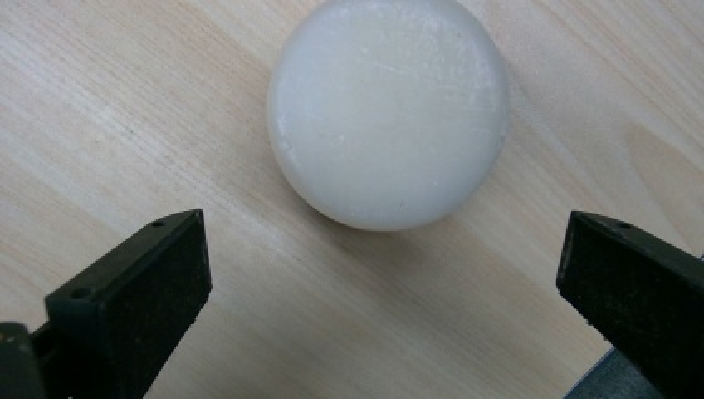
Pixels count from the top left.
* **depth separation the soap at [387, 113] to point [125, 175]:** 36 mm
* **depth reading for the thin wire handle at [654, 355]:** Not in frame
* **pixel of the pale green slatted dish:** Pale green slatted dish not visible
